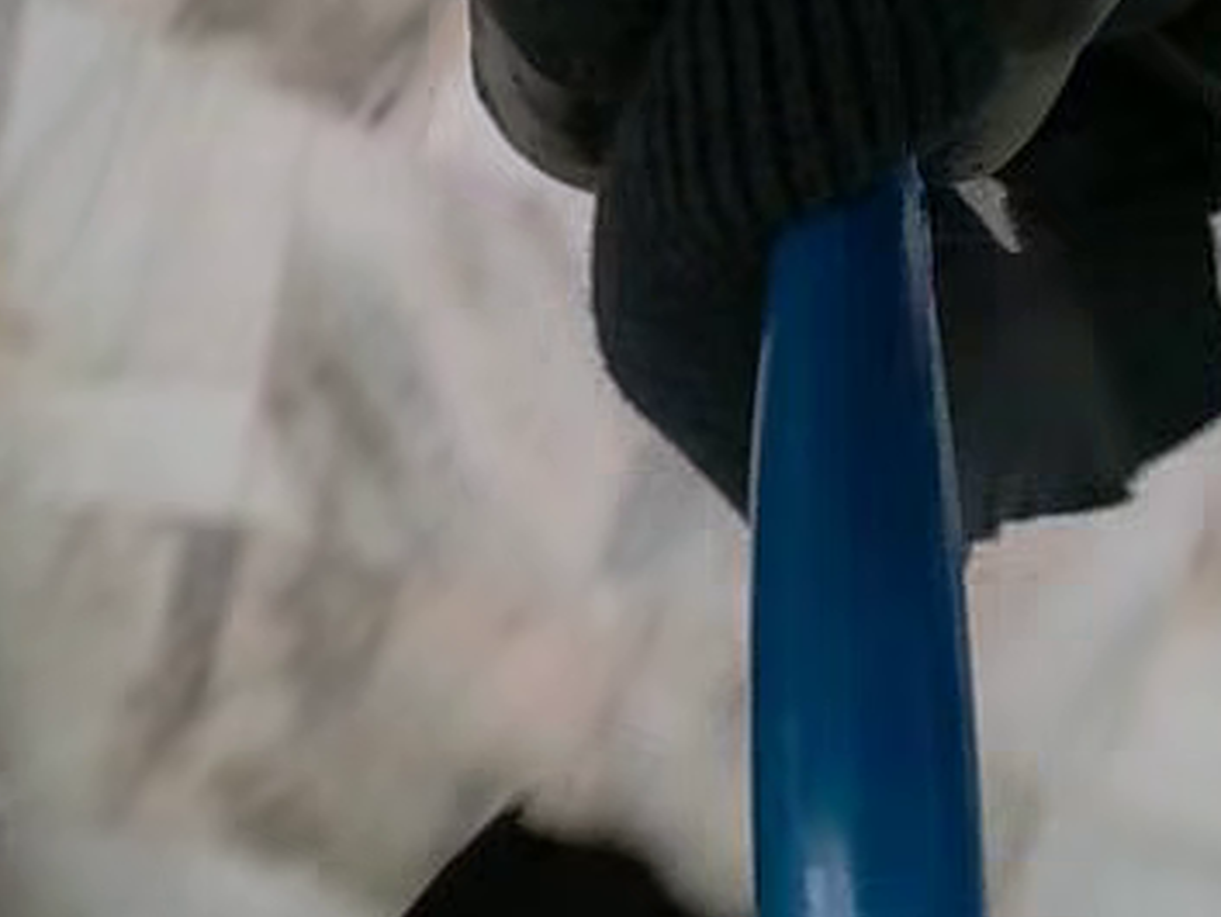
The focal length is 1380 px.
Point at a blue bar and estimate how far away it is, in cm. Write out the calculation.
Pixel: (863, 683)
Edges: (754, 635), (961, 622)
Span in pixels = √((961 - 754)² + (635 - 622)²) = 207 px
True span ≈ 1.0 cm
Depth = focal length · true span / span in pixels = 1380 · 1.0 / 207 = 6.7 cm
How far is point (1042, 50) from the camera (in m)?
0.073
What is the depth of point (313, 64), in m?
1.012
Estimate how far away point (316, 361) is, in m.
1.052
